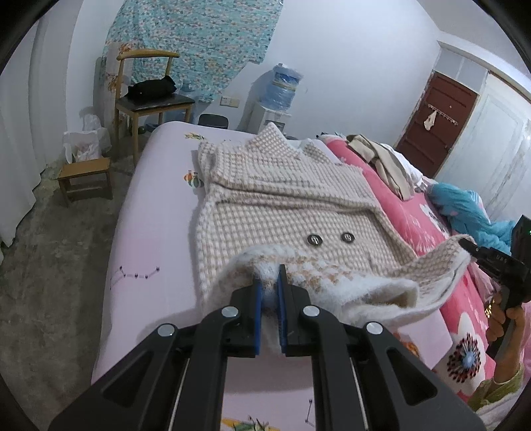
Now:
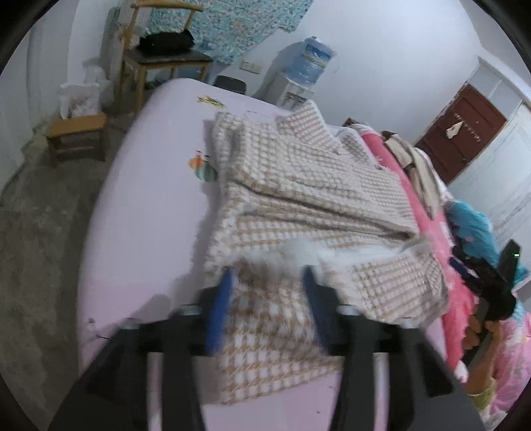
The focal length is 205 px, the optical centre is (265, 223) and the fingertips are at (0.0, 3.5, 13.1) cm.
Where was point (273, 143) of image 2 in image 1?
[240, 157]
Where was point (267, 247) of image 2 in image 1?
[239, 220]
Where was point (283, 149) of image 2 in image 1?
[248, 160]
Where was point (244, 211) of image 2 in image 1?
[221, 199]
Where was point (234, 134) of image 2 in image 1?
[212, 156]
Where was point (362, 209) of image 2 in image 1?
[315, 192]
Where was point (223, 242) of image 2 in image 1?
[207, 215]
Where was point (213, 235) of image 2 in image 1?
[200, 212]
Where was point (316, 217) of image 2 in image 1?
[275, 200]
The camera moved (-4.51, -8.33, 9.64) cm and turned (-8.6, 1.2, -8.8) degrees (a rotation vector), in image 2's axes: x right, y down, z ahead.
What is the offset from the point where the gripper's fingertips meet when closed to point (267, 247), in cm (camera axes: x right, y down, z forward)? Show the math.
In image 1: (239, 220)
Lens distortion: small
With the camera's turn undone = (239, 220) rotated by (8.6, -1.2, 8.8) degrees = (237, 185)
Disparity in y = 185 - 247 = -62 px
Pixels from centre = 185 - 223 = -38 px
Depth = (focal length * move down - pixels from centre * move ahead) / disparity = (205 * (-8.33) - (-38) * 9.64) / (-62) = (-1707.65 - (-366.32)) / (-62) = -1341.33 / (-62) = 21.6 cm
Right of the camera = (x - centre x) * depth / focal length = (267 - 265) * 21.6 / 205 = 0.2 cm
Down from the camera = (y - centre y) * depth / focal length = (247 - 223) * 21.6 / 205 = 2.5 cm
From the fingertips = (right, down, depth) - fingertips = (0.2, 2.5, 21.6) - (0.0, 3.5, 13.1) = (0.2, -1.0, 8.5) cm
Is that point where the fingertips would close? no
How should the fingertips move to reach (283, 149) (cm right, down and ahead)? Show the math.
In image 1: (248, 160)
Lens distortion: small
With the camera's turn undone = (248, 160) rotated by (8.6, -1.2, 8.8) degrees = (255, 122)
Disparity in x = 255 - 283 = -28 px
Pixels from centre = 255 - 265 = -10 px
Depth = (focal length * move right - pixels from centre * move ahead) / disparity = (205 * (-4.51) - (-10) * 9.64) / (-28) = (-924.55 - (-96.4)) / (-28) = -828.15 / (-28) = 29.6 cm
Right of the camera ~ 2.8 cm
Down from the camera ~ -11.3 cm
From the fingertips = (right, down, depth) - fingertips = (2.8, -11.3, 29.6) - (0.0, 3.5, 13.1) = (2.8, -14.8, 16.5) cm
Is that point where the fingertips would close? no
